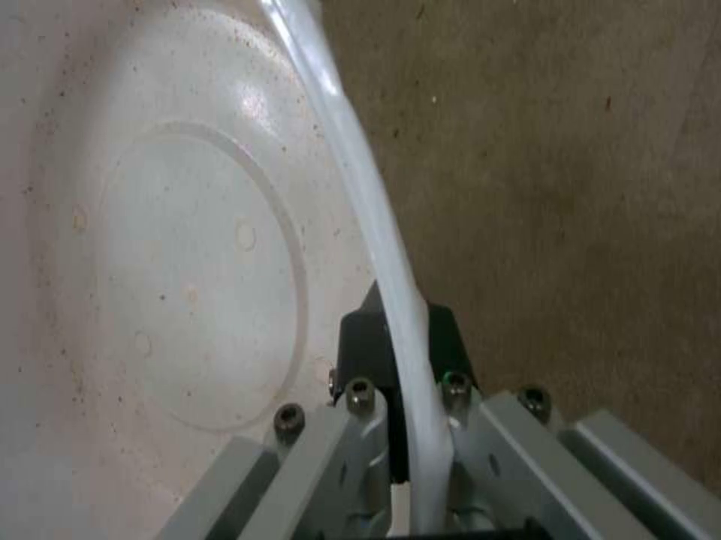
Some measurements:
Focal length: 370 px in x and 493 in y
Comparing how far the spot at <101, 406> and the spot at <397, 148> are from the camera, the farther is the spot at <397, 148>.
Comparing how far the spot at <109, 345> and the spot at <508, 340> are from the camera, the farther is the spot at <508, 340>.
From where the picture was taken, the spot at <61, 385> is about 18.1 cm away.
